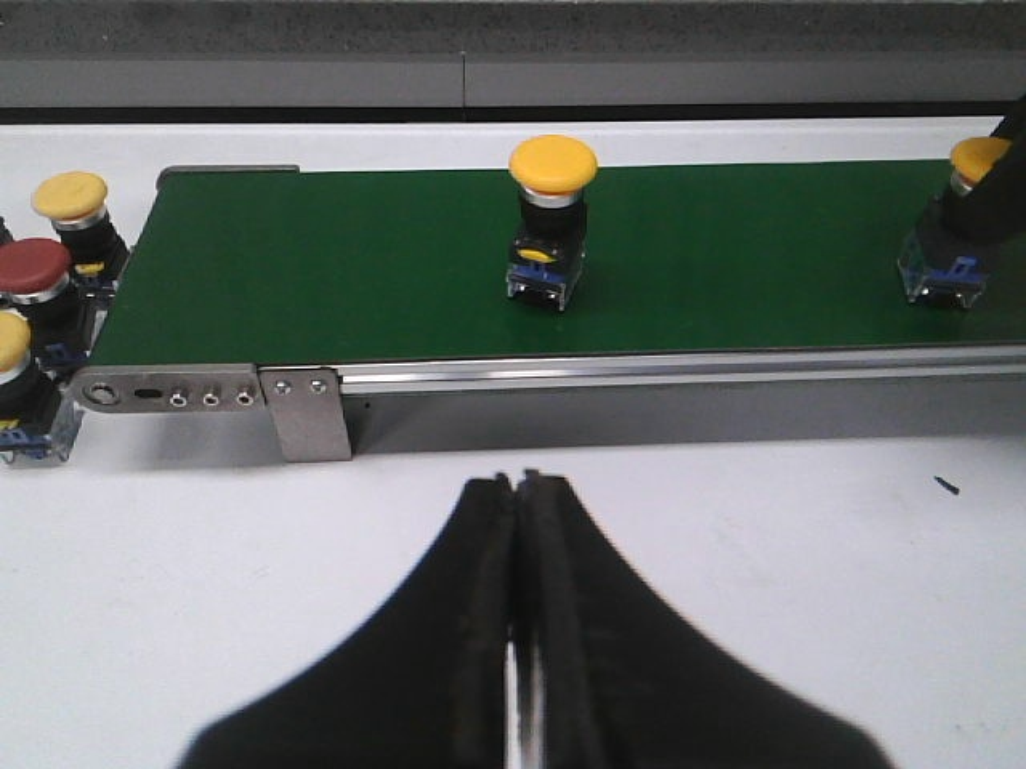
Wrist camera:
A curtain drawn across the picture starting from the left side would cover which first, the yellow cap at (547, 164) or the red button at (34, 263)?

The red button

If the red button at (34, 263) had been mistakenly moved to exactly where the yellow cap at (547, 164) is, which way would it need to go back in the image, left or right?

Left

